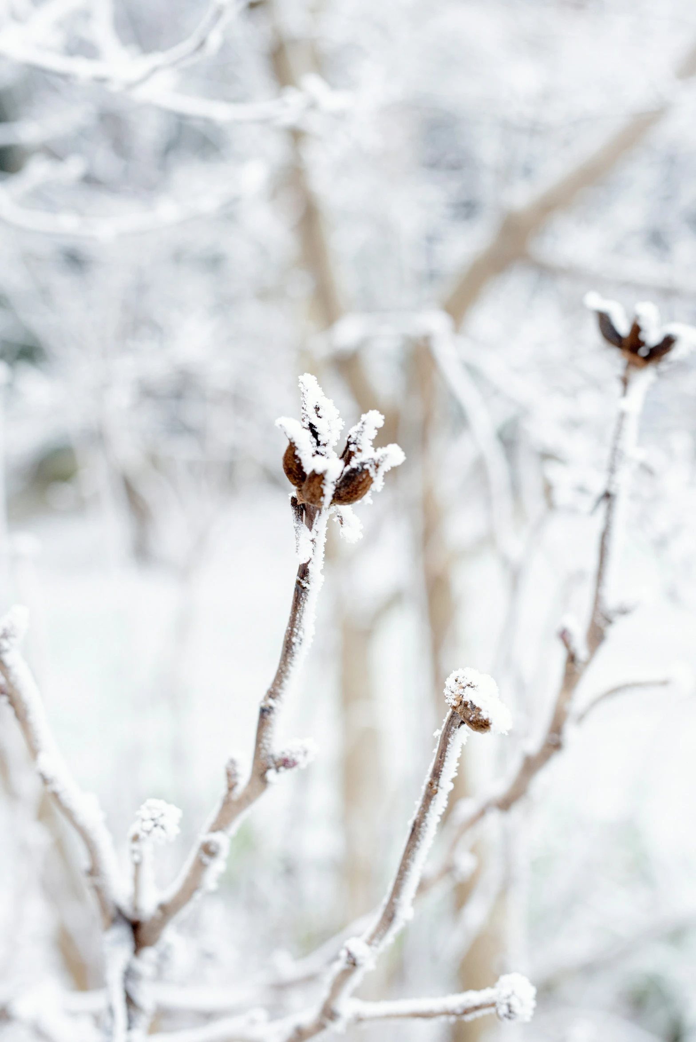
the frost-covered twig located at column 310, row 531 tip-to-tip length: 110 mm
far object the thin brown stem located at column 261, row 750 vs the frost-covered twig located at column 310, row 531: the thin brown stem
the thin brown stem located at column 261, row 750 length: 109 mm
